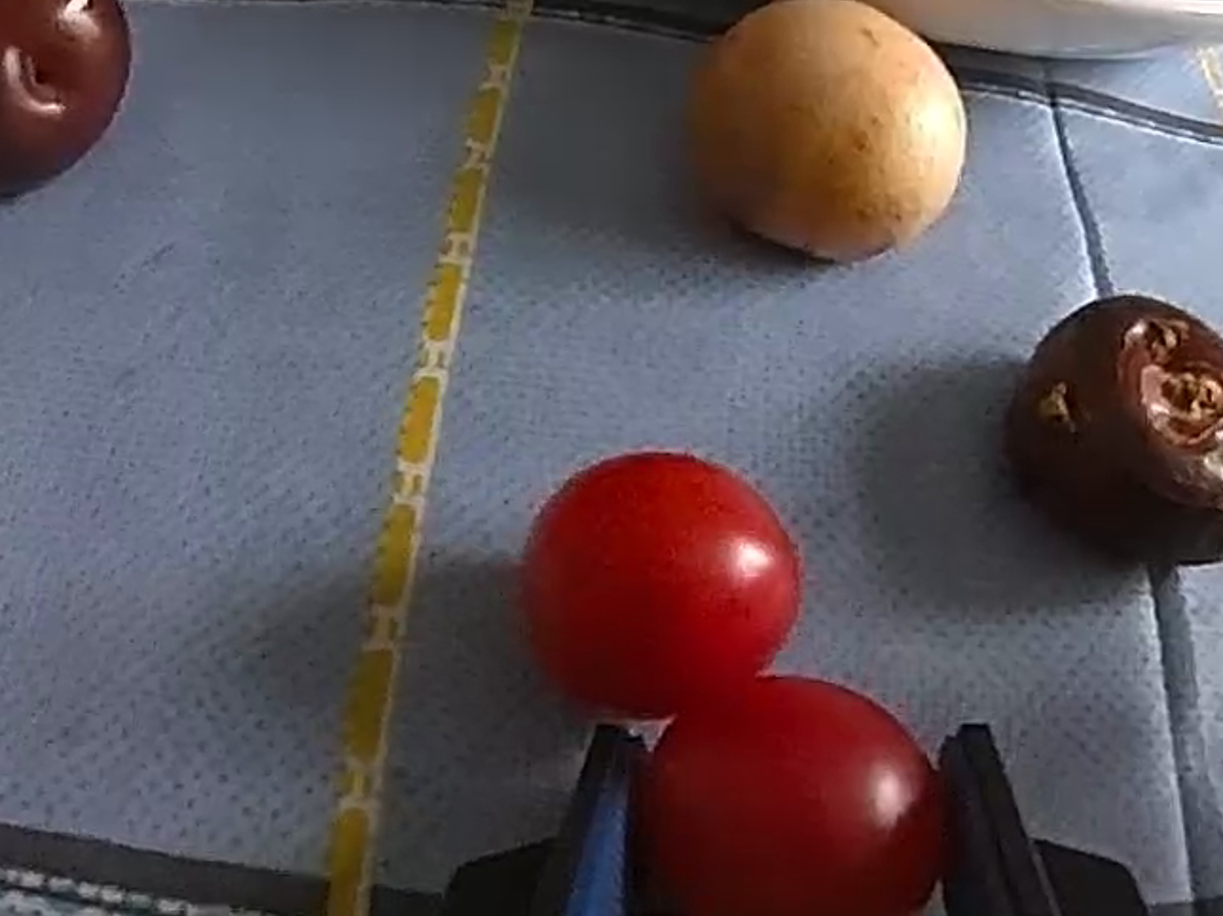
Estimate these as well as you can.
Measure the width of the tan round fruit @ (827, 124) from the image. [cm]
4.4

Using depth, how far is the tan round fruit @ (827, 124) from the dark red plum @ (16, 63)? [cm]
12.5

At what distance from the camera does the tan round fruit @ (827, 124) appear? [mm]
166

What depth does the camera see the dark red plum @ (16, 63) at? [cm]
13.9

